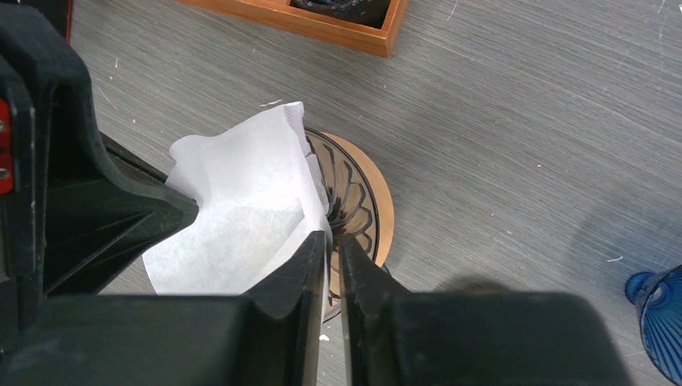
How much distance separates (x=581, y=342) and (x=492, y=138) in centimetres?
31.0

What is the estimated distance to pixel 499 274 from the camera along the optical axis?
0.316m

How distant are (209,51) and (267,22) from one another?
2.77 inches

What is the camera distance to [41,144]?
0.206 feet

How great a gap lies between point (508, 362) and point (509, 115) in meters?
0.321

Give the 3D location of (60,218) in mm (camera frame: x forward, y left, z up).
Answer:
(105, 84, -6)

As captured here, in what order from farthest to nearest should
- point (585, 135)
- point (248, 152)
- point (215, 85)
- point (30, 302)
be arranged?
point (215, 85) > point (585, 135) > point (248, 152) > point (30, 302)

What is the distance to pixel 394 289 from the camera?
0.084 m

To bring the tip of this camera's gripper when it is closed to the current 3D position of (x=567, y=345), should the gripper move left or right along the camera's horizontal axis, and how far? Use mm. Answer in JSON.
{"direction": "right", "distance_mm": 24}

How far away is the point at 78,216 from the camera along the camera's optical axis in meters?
0.110

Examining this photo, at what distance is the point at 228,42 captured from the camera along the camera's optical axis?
13.87 inches

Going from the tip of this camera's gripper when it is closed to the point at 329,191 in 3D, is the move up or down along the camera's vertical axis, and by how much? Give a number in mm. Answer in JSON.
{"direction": "up", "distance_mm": 21}

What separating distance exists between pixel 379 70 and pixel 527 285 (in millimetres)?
240

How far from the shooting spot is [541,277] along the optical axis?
0.309 m

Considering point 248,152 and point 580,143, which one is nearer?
point 248,152

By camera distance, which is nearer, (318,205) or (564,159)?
(318,205)

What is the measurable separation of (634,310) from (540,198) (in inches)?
4.85

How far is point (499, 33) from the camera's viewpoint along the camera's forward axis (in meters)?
0.304

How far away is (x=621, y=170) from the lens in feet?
0.960

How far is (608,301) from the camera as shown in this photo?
300 mm

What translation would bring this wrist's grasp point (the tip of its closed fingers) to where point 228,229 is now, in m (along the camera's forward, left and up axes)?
(0.012, 0.047, 0.003)

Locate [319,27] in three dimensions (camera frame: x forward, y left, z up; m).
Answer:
(0.298, 0.015, 0.146)

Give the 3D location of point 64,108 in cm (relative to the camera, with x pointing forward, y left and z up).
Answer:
(7.0, 5.6, 1.8)

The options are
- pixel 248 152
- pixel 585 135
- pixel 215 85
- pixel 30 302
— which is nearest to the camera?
pixel 30 302

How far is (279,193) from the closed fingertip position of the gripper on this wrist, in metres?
0.029

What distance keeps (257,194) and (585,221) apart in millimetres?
292
